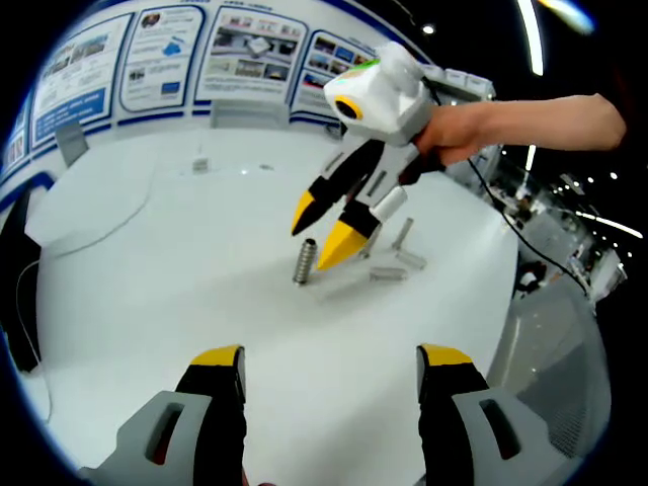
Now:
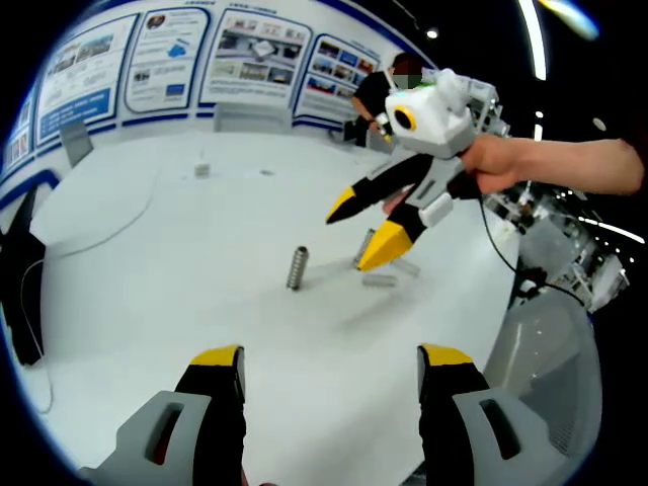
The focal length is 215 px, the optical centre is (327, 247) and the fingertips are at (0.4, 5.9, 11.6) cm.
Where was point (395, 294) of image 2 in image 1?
[403, 287]
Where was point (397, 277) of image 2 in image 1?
[406, 270]
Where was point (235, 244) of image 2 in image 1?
[235, 240]
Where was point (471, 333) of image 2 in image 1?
[475, 326]
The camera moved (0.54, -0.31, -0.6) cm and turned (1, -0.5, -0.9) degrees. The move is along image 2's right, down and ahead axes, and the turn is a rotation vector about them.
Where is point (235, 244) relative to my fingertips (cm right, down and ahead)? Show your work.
Same point in image 1: (235, 240)
Lens distortion: small
Without the rotation = (235, 240) rotated by (-1, 0.5, 0.9) degrees = (237, 242)
Shift in x = 237 - 235 = 2 px, too small to triangulate
Estimated depth ~ 27.4 cm
Right of the camera ~ -12.6 cm
Down from the camera ~ -0.4 cm
Offset = (right, down, depth) - fingertips = (-12.6, -0.4, 27.4) - (0.4, 5.9, 11.6) = (-13.0, -6.3, 15.8) cm
Would closing now pinch that exact spot? no
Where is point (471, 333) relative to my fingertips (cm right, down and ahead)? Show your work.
Same point in image 1: (475, 326)
Lens distortion: too large to triangulate
Estimated depth ~ 25.4 cm
Right of the camera ~ 21.8 cm
Down from the camera ~ 13.0 cm
Offset = (right, down, depth) - fingertips = (21.8, 13.0, 25.4) - (0.4, 5.9, 11.6) = (21.4, 7.1, 13.8) cm
Would closing now pinch that exact spot? no
